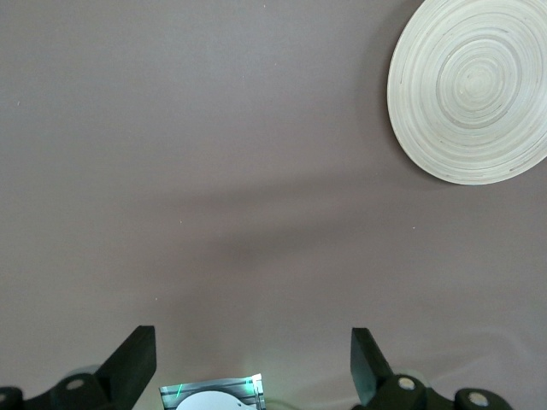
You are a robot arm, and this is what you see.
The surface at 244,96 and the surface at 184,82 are 3.5 in apart.
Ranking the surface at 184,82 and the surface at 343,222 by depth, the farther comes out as the surface at 343,222.
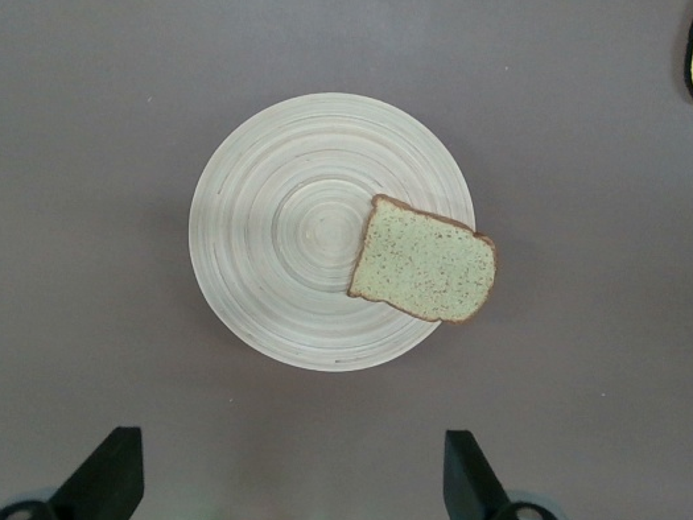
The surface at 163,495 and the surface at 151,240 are 13.5 in apart.
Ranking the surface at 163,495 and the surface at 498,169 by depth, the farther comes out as the surface at 163,495.
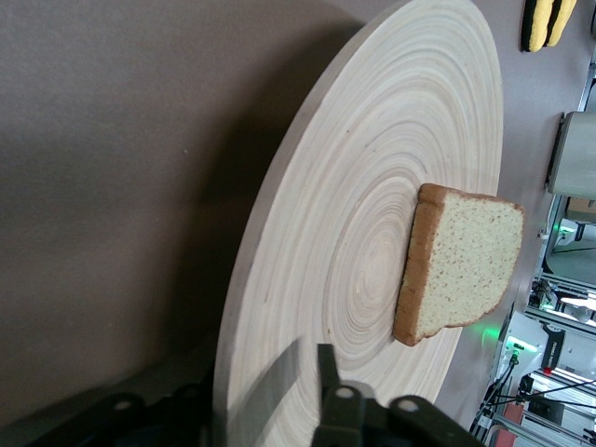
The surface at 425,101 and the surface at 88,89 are 6.6 in apart.
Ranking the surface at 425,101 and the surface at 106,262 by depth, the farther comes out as the surface at 425,101.
